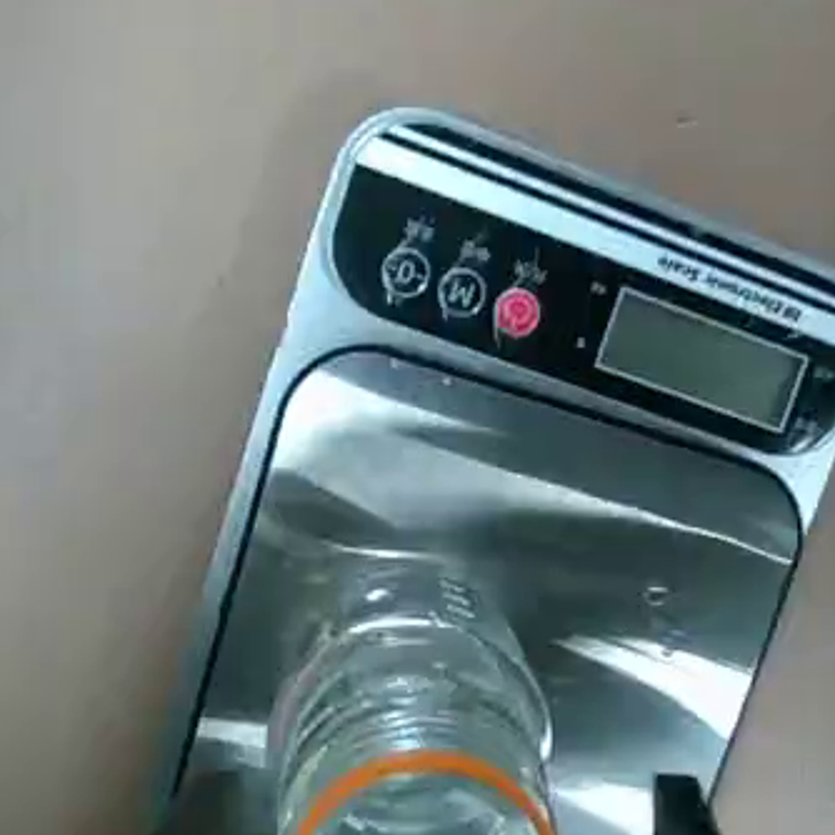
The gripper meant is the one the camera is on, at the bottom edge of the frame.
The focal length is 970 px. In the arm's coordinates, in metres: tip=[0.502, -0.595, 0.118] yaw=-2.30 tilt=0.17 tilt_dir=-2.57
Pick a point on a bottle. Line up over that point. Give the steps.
Bottle: pixel (418, 801)
Where the gripper would land: (449, 808)
Gap right in the image: about -0.004 m
Gap up in the image: about 0.000 m
Image right, in the arm's axes = (cos(yaw), sin(yaw)) = (cos(-2.30), sin(-2.30)) = (-0.666, -0.746)
Image up, in the arm's axes = (-sin(yaw), cos(yaw)) = (0.746, -0.666)
Move = gap right * image right + gap up * image up = -0.004 * (-0.666, -0.746) + 0.000 * (0.746, -0.666) = (0.003, 0.003) m
New position = tip + move = (0.502, -0.595) + (0.003, 0.003) = (0.505, -0.592) m
Length of the move = sqrt(0.003^2 + 0.003^2) = 0.004 m
Lined up already (within 0.02 m)? 0.004 < 0.02, so yes
